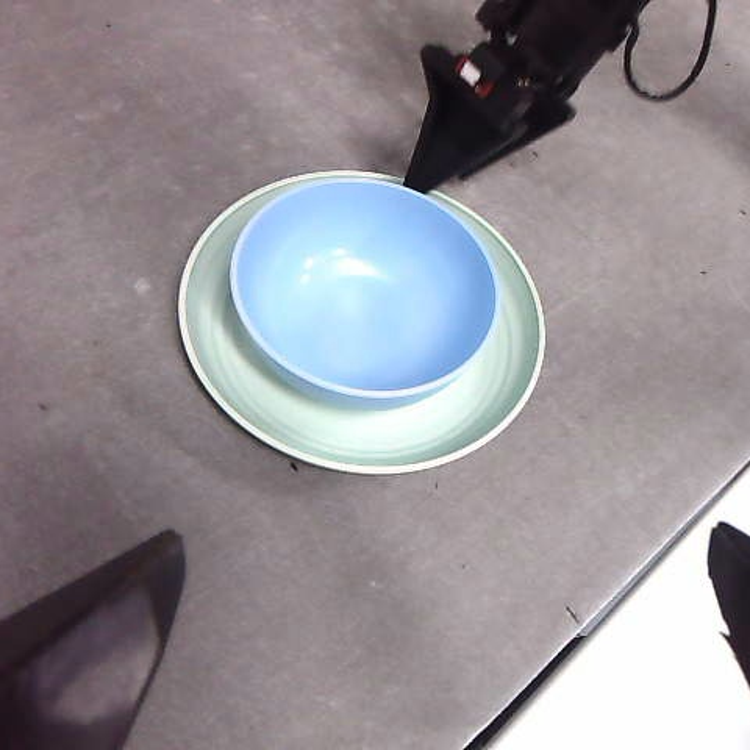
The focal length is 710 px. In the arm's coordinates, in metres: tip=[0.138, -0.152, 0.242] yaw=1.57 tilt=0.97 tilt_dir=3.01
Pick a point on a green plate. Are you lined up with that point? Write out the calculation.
Green plate: at (428, 433)
Going straight down, the gripper lands at: (353, 734)
Error right in the picture ≈ 0.029 m
Error up in the picture ≈ 0.146 m
Picture right, in the arm's axes = (cos(yaw), sin(yaw)) = (cos(1.57), sin(1.57)) = (0.001, 1.000)
Picture up, in the arm's axes = (-sin(yaw), cos(yaw)) = (-1.000, 0.001)
Move = error right · picture right + error up · picture up = 0.029 · (0.001, 1.000) + 0.146 · (-1.000, 0.001) = (-0.146, 0.029) m
New position = tip + move = (0.138, -0.152) + (-0.146, 0.029) = (-0.008, -0.123) m
Distance to move = √((-0.146)² + 0.029²) = 0.149 m
Lined up (within 0.02 m)? 0.149 ≥ 0.02, so no
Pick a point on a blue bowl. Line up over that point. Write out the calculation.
Blue bowl: at (366, 288)
Going straight down, the gripper lands at: (353, 734)
Error right in the picture ≈ -0.012 m
Error up in the picture ≈ 0.238 m
Picture right, in the arm's axes = (cos(yaw), sin(yaw)) = (cos(1.57), sin(1.57)) = (0.001, 1.000)
Picture up, in the arm's axes = (-sin(yaw), cos(yaw)) = (-1.000, 0.001)
Move = error right · picture right + error up · picture up = -0.012 · (0.001, 1.000) + 0.238 · (-1.000, 0.001) = (-0.238, -0.012) m
New position = tip + move = (0.138, -0.152) + (-0.238, -0.012) = (-0.100, -0.164) m
Distance to move = √((-0.238)² + (-0.012)²) = 0.238 m
Already lined up (within 0.02 m)? 0.238 ≥ 0.02, so no
